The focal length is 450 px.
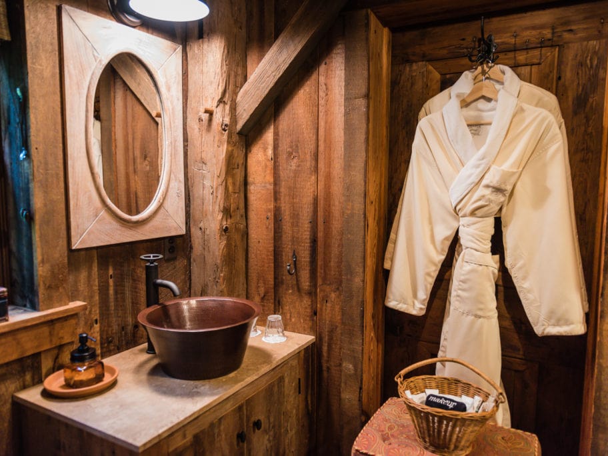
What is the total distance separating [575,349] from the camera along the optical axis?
1.56 m

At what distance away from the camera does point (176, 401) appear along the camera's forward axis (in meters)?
1.19

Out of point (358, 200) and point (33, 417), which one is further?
point (358, 200)

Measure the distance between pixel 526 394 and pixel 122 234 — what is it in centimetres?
155

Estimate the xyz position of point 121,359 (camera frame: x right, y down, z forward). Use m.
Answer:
(-0.61, 0.44, 1.48)

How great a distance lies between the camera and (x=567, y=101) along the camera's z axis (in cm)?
151

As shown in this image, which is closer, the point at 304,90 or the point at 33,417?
the point at 33,417

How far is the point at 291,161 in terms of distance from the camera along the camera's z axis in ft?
5.81

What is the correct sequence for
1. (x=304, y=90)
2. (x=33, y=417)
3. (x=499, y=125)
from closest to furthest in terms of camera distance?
1. (x=33, y=417)
2. (x=499, y=125)
3. (x=304, y=90)

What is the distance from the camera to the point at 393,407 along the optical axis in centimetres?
147

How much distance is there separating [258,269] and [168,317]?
1.62ft

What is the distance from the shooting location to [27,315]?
49.2 inches

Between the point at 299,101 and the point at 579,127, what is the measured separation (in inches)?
38.5

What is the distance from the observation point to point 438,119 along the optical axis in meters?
1.60

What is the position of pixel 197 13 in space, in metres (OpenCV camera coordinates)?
(-0.34, -0.67, 1.40)

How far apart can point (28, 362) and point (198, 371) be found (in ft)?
1.59

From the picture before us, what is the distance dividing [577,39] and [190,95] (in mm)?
1376

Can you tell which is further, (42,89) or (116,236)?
(116,236)

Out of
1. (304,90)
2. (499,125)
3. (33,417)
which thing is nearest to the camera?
(33,417)

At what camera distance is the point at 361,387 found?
5.53 feet

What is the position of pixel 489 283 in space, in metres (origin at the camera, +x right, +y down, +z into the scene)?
(0.62, 0.19, 1.49)

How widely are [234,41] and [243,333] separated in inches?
44.6

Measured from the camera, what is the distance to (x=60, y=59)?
4.23 feet
